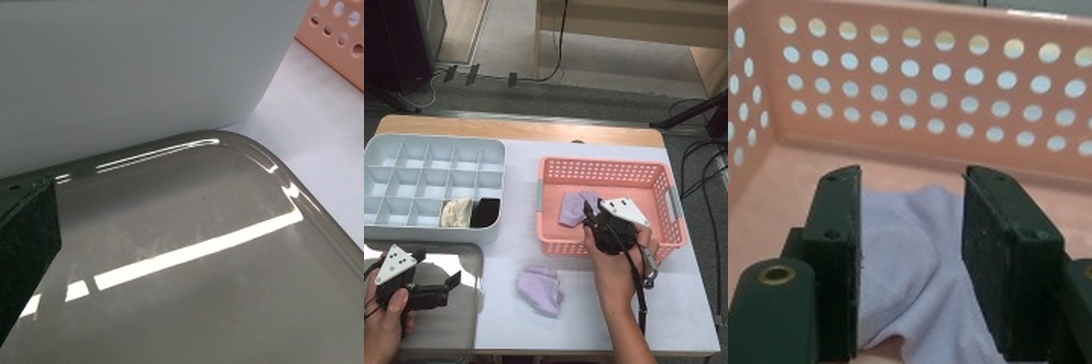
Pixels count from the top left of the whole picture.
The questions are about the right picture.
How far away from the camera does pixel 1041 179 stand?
236 mm

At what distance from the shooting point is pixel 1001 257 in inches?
3.13

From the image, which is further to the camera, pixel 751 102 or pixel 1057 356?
pixel 751 102

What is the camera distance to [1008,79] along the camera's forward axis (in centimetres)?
20.9

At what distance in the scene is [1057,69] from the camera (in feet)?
0.662

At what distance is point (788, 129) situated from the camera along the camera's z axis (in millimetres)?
248

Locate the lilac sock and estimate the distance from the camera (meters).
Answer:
[927,286], 0.180 meters

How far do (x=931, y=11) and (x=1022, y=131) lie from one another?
73 mm

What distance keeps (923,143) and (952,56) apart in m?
0.051

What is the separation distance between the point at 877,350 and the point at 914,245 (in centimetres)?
4.4

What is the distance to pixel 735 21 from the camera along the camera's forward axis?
0.195 meters

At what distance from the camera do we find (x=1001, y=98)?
215 millimetres

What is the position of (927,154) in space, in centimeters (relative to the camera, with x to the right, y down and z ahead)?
(0.9, -1.5, 24.3)

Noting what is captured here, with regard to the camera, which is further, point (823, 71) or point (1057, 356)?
point (823, 71)

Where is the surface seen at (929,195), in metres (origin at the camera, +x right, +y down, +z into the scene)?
(0.009, 0.006, 0.208)

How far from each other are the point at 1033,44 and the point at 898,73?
0.062 metres

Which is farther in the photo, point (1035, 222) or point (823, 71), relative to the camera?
point (823, 71)

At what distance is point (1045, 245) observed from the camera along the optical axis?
0.075 metres
